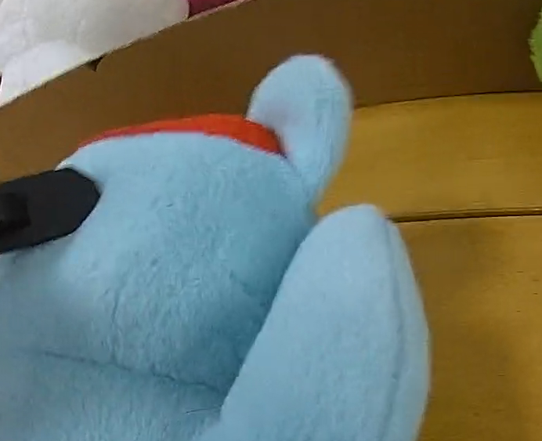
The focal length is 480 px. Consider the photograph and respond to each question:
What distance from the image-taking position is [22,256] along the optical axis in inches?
4.53

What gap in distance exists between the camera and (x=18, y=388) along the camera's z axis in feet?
0.329

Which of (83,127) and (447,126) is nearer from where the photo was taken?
(447,126)

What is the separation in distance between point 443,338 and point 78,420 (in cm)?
12.8

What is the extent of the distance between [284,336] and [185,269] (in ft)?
0.097

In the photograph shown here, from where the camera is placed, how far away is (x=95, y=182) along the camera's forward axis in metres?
0.119

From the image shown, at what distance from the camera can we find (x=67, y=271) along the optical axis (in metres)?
0.106

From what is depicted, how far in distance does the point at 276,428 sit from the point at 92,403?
43mm

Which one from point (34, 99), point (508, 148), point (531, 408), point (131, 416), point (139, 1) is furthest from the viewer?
point (139, 1)

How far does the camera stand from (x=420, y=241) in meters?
0.196

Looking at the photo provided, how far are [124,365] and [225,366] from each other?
0.073 feet

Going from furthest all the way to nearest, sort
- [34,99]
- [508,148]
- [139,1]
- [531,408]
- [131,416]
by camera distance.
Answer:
[139,1] > [34,99] > [508,148] > [531,408] > [131,416]

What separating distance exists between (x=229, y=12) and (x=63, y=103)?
123mm

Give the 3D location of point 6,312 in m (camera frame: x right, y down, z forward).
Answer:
(-0.069, 0.022, 0.111)

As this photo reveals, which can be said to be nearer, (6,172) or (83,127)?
(83,127)

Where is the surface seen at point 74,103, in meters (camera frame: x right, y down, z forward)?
(-0.115, -0.077, 0.275)

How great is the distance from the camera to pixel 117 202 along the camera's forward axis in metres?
0.114

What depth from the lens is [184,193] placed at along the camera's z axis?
0.112m

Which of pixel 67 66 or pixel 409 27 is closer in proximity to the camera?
pixel 409 27

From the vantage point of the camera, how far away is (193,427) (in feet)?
0.296

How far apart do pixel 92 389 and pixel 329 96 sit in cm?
9.7

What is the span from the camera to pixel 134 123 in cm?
28.6

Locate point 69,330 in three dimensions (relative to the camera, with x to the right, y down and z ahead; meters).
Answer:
(-0.046, 0.024, 0.102)
